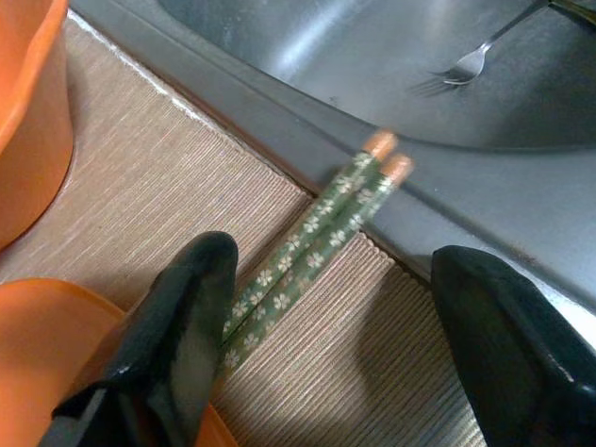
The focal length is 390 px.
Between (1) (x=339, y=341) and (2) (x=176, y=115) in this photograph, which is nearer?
(1) (x=339, y=341)

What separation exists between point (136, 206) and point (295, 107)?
7.9 cm

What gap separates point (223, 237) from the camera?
102 mm

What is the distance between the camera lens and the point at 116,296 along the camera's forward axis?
0.476 ft

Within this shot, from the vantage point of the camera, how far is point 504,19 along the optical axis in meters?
0.364

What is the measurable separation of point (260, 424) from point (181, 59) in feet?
0.588

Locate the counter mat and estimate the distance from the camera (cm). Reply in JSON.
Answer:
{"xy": [168, 186], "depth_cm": 16.1}

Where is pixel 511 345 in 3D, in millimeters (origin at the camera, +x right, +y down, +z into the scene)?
(37, 21, 64)

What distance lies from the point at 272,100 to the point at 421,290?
0.335 feet

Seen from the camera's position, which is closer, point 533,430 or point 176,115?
point 533,430

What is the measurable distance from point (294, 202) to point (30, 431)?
11.4 centimetres

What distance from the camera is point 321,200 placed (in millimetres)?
113

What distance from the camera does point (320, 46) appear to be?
1.389ft

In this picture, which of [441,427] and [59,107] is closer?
[441,427]

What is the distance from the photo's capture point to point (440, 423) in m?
0.091

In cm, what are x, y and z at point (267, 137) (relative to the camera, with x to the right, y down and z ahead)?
(-1.2, -3.5, 15.4)

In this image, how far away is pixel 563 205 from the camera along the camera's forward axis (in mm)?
103

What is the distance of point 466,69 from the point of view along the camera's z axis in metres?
0.353

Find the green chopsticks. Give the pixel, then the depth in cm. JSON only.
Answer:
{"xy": [325, 231], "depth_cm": 11.1}
